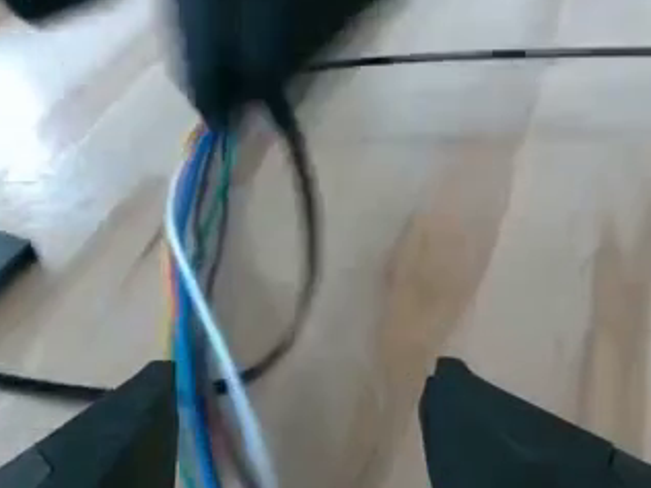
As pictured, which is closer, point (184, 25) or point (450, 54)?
point (184, 25)

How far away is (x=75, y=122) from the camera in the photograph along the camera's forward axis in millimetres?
293

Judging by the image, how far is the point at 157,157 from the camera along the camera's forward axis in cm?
26.8

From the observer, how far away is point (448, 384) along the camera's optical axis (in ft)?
0.32

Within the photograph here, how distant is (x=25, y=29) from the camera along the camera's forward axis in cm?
37.9

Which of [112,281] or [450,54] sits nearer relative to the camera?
[112,281]

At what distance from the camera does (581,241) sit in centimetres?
21.6

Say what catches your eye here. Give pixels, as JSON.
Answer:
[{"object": "cables", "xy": [196, 326]}]

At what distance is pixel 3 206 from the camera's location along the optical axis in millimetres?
250

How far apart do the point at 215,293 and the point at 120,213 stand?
60 millimetres

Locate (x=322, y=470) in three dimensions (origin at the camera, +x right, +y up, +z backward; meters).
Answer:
(-0.001, -0.055, -0.161)

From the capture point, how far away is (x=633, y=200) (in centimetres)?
22.8

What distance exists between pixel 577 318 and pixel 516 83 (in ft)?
0.42

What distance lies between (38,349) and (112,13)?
0.25 metres

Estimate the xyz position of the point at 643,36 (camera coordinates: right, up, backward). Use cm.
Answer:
(13.3, 8.8, -30.8)

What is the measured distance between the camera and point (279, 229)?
229mm

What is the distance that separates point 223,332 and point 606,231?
0.399 ft

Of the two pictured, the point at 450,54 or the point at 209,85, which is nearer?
the point at 209,85
